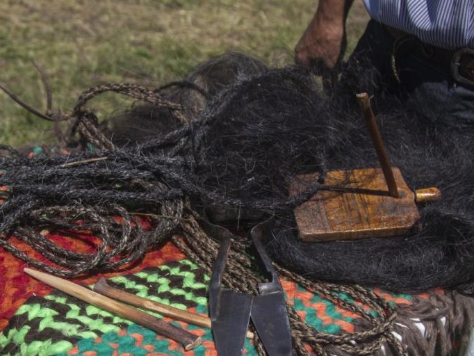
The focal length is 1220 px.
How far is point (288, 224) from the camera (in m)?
1.675
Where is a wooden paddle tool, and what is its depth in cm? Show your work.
Location: (360, 197)
Endpoints: (297, 225), (436, 188)
Size in pixels = sqrt((436 - 297)^2 + (225 - 188)^2) = 144 px
Real size ≈ 19.8 cm
Depth = focal length * real size / size in pixels = 1220 * 19.8 / 144 = 167.8 cm
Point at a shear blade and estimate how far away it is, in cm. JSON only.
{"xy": [231, 332], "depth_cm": 151.3}
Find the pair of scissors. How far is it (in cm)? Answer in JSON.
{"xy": [247, 310], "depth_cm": 153.1}
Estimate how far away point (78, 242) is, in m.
1.717
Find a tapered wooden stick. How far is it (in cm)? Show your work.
Location: (119, 309)
Endpoints: (26, 268), (199, 343)
Size in pixels = sqrt((199 - 26)^2 + (343 - 268)^2) = 189 px
Real size ≈ 24.2 cm
Depth = focal length * real size / size in pixels = 1220 * 24.2 / 189 = 156.2 cm
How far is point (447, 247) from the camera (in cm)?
164.9
